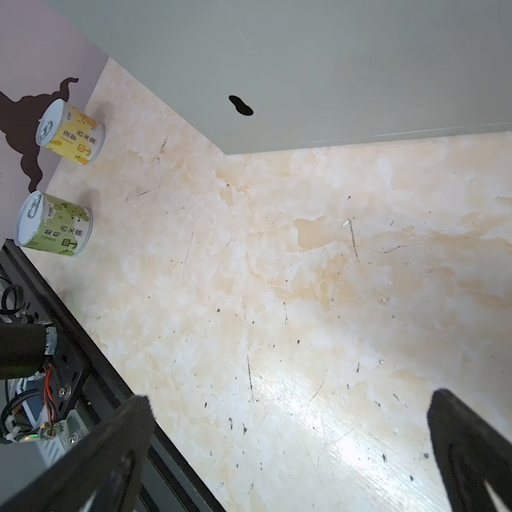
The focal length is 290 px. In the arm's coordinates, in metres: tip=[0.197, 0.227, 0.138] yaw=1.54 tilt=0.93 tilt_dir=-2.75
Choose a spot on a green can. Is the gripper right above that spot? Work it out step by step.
Green can: pixel (54, 225)
Spot straight below the gripper: (374, 379)
Offset right in the image ≈ -0.395 m
Offset up in the image ≈ 0.173 m
Image right, in the arm's axes = (cos(yaw), sin(yaw)) = (cos(1.54), sin(1.54)) = (0.031, 1.000)
Image up, in the arm's axes = (-sin(yaw), cos(yaw)) = (-1.000, 0.031)
Move = offset right · image right + offset up · image up = -0.395 · (0.031, 1.000) + 0.173 · (-1.000, 0.031) = (-0.185, -0.390) m
Target = tip + move = (0.197, 0.227) + (-0.185, -0.390) = (0.012, -0.163) m
Distance to move = √((-0.185)² + (-0.390)²) = 0.432 m
Lined up (within 0.02 m)? 0.432 ≥ 0.02, so no
